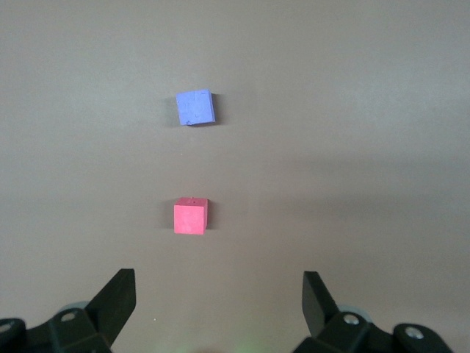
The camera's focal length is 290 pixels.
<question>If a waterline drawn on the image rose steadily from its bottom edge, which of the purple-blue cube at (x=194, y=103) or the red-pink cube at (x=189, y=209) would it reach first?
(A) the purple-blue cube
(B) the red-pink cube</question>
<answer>(B) the red-pink cube</answer>
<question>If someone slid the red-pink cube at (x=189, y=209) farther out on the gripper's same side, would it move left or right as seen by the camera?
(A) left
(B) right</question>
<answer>(A) left</answer>
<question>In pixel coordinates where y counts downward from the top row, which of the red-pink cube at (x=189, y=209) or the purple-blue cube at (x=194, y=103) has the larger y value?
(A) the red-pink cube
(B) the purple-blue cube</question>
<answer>(A) the red-pink cube</answer>
